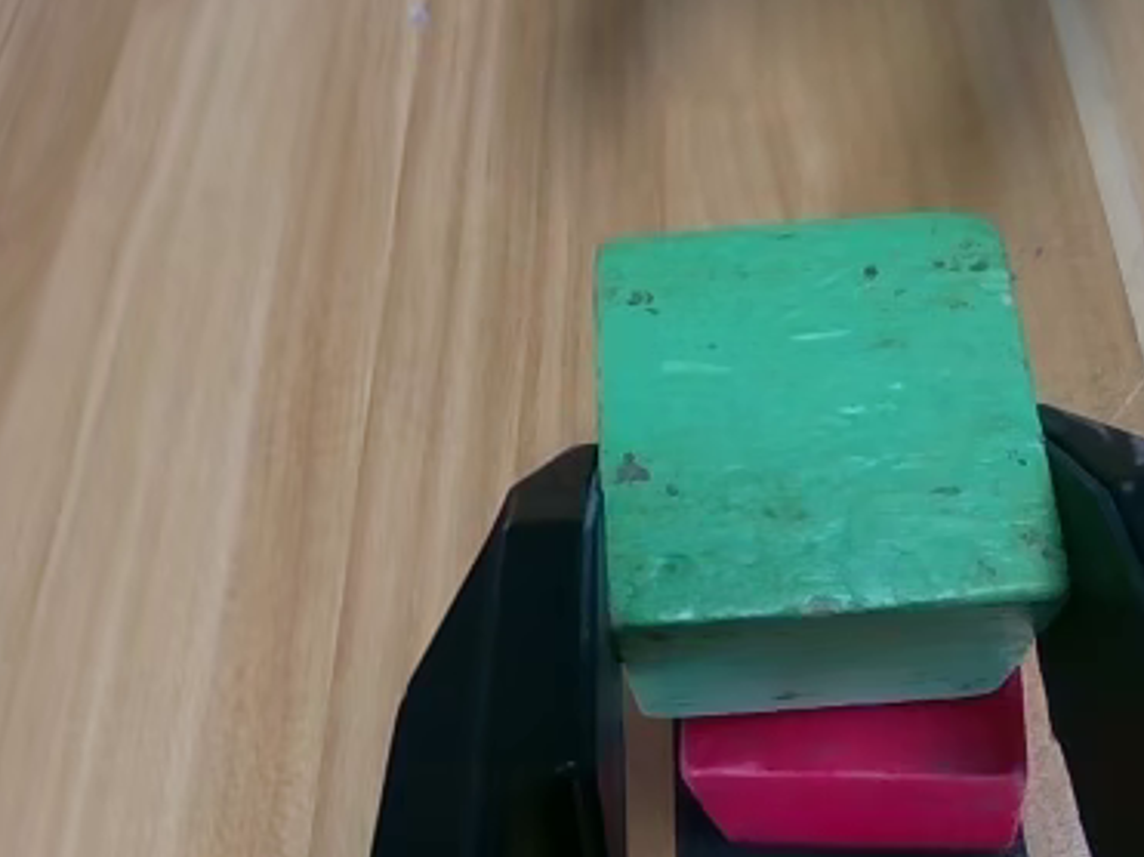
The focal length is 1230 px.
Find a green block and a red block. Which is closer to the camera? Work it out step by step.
Green block: pixel (821, 445), depth ≈ 10.9 cm
Red block: pixel (895, 772), depth ≈ 13.8 cm
Comparison: 10.9 < 13.8
Closer: green block
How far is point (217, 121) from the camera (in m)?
0.274
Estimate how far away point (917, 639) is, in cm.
11.3
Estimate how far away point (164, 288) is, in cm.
25.1
